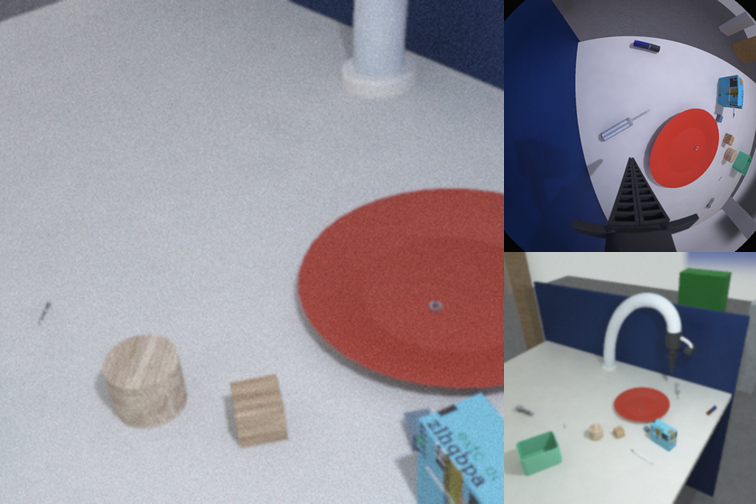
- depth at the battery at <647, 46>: 7.4 in.
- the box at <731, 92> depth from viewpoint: 7.3 in.
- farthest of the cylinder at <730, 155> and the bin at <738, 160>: The bin.
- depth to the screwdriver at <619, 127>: 8.5 in.
